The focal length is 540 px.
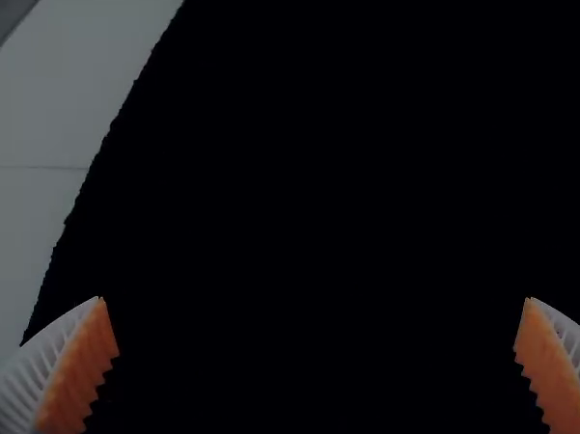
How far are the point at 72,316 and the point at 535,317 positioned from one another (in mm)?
108

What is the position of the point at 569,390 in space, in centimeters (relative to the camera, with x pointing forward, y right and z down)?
(8.9, 5.6, 3.5)

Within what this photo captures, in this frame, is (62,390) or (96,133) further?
(96,133)

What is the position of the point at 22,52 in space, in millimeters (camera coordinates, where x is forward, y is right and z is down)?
(416, -257, -157)

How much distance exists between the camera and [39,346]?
0.329ft

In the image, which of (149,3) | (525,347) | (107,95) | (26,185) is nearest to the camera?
(525,347)

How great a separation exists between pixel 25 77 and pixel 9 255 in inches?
7.44

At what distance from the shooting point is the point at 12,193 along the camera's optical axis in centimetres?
31.0

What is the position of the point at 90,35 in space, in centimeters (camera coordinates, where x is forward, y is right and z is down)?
(41.3, -18.0, -16.1)

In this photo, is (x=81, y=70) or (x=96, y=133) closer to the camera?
(x=96, y=133)

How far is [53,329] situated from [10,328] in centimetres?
18.2

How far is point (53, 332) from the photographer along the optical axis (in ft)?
0.345

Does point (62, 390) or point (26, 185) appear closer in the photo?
point (62, 390)

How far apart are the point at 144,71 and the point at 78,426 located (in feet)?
0.955

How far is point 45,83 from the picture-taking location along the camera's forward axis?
1.241 feet

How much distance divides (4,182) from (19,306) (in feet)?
0.344

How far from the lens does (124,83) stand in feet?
1.190

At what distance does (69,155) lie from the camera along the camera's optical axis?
12.79 inches

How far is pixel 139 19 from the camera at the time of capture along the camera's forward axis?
41.5cm

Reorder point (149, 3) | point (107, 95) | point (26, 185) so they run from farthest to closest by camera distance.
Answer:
point (149, 3)
point (107, 95)
point (26, 185)

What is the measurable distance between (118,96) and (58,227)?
0.371 feet

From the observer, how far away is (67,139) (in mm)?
335

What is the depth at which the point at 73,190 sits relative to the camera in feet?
1.004
